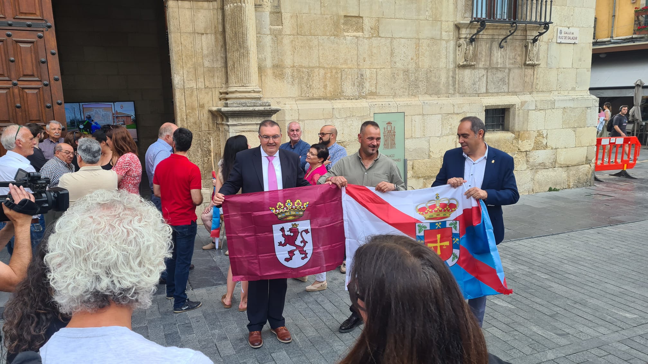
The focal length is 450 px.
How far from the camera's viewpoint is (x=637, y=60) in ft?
71.3

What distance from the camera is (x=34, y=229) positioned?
5.12 meters

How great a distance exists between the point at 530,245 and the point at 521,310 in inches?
97.3

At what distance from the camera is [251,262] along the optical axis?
13.5 ft

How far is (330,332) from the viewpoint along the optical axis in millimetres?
4344

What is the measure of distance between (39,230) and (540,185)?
1030 cm

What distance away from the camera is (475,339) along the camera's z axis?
1.38 m

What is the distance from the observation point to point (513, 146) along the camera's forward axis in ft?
34.4

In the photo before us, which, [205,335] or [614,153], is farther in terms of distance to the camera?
[614,153]

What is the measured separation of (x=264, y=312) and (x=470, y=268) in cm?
194

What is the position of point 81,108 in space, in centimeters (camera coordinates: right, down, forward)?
(-652, -198, 1198)

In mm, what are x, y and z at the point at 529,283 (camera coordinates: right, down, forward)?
(2512, 1241, 5457)

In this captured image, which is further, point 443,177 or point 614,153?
point 614,153

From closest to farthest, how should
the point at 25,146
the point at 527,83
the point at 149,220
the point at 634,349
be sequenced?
the point at 149,220
the point at 634,349
the point at 25,146
the point at 527,83

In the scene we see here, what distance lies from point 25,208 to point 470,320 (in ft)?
7.23

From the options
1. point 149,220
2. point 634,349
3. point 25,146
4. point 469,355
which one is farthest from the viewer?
point 25,146

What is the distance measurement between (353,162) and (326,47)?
4.68m

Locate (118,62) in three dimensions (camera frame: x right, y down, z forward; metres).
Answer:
(-5.70, -3.31, 12.34)

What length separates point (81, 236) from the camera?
1.46 meters

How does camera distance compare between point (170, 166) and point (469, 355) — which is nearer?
point (469, 355)

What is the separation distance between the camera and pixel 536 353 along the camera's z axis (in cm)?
389

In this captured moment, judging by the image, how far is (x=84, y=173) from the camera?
14.5 feet

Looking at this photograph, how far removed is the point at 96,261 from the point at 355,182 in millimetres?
3217
